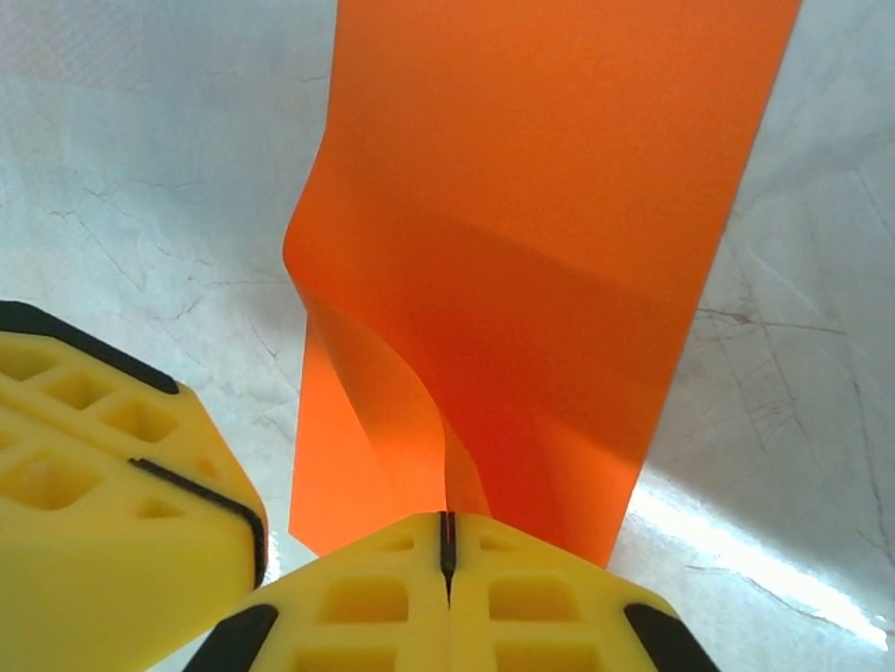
Q: how far in front of the tool tip is the paper at pixel (x=560, y=210), along the approach
A: 41 millimeters from the fingertips.
Q: gripper to the paper at pixel (x=560, y=210): go left or go right?
A: Right, I think.
Q: How much should the hand move up or down, in its own frame, to line up with the paper at pixel (x=560, y=210)?
A: The paper at pixel (x=560, y=210) is 47 millimeters up.
